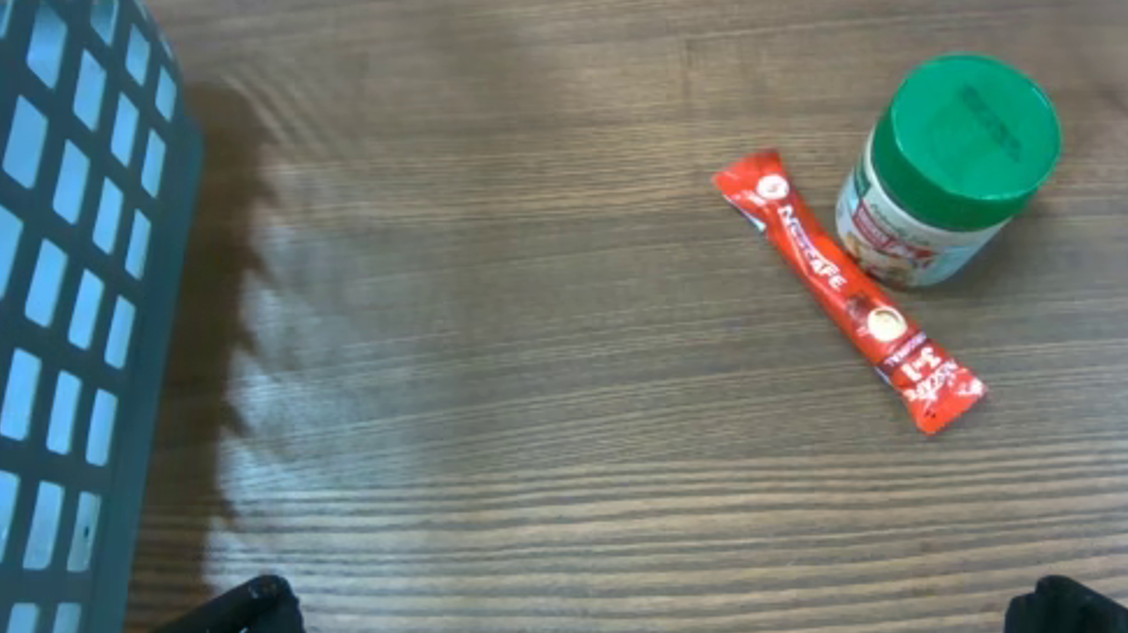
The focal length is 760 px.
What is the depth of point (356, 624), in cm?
30.0
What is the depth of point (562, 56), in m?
0.387
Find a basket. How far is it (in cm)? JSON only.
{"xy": [59, 128], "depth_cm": 24.1}
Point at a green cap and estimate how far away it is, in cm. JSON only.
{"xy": [969, 137], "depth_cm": 28.2}
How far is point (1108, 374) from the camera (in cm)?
34.3
